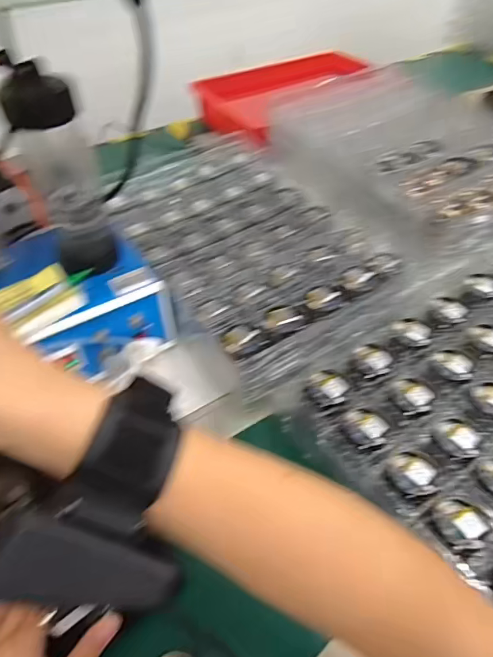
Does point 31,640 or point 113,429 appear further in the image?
point 31,640

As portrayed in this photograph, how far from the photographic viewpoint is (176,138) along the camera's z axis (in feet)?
3.407

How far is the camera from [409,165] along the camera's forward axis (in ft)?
2.300

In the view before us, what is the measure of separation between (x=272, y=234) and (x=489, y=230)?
0.970ft

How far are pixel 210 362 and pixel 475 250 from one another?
0.378 m

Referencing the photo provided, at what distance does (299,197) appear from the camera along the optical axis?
2.325 ft

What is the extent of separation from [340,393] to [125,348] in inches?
9.50

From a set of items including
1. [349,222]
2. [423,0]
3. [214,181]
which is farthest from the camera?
[423,0]

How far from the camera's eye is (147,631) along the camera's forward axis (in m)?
0.363

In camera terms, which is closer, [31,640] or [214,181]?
[31,640]

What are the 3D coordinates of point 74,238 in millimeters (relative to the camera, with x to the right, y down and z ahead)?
(-181, -94, 474)

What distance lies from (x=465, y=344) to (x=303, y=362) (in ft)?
0.646

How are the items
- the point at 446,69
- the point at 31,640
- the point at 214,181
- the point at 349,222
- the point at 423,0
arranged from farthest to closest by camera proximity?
the point at 423,0 → the point at 446,69 → the point at 214,181 → the point at 349,222 → the point at 31,640

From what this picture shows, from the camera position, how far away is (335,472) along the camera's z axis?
42.4 centimetres

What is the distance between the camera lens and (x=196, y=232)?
64.4 centimetres

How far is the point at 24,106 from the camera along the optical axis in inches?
14.98

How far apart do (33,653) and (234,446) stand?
246 mm

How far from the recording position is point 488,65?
1317mm

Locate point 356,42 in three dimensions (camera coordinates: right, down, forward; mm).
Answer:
(433, -1124, 1771)

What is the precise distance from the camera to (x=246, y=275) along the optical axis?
1.905ft

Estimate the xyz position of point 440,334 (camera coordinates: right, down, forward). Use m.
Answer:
(0.234, 0.007, 0.544)

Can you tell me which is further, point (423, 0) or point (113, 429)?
point (423, 0)

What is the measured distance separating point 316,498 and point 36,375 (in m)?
0.133
